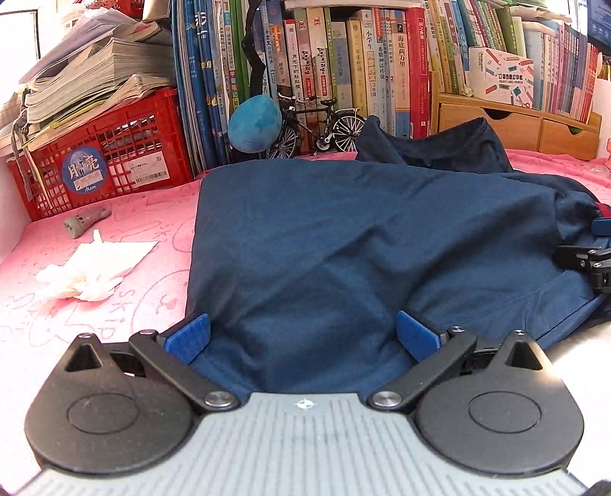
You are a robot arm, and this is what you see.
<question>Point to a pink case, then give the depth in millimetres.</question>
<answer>I can't tell, because I don't see any pink case.</answer>
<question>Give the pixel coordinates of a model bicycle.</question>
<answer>(x=328, y=126)</answer>
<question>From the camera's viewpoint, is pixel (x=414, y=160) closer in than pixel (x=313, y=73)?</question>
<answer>yep</answer>
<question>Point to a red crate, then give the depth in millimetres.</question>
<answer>(x=103, y=160), 332 millimeters</answer>
